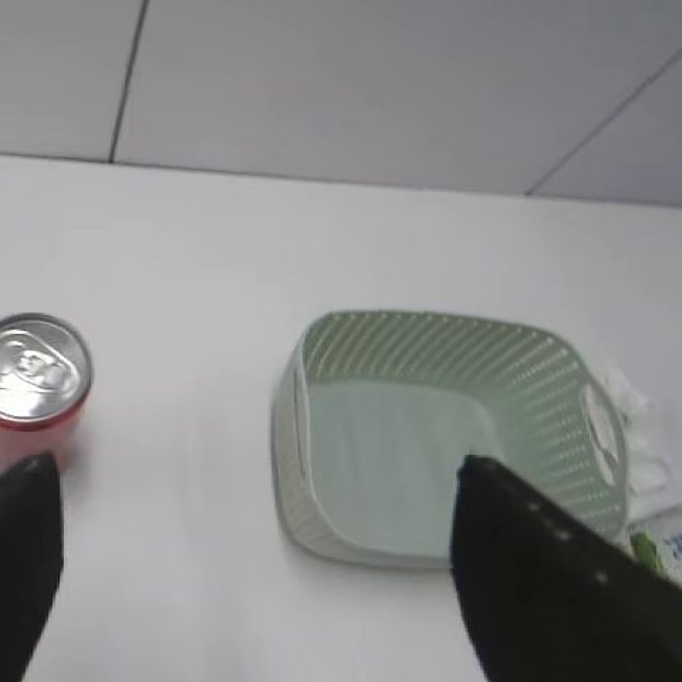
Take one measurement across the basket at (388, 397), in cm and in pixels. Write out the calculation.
Real span: about 22.9 cm
Edge pixels: (274, 439), (623, 439)
Span in pixels = 623 - 274 = 349 px
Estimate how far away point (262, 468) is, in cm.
49.5
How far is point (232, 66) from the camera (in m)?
0.54
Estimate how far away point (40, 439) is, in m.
0.34
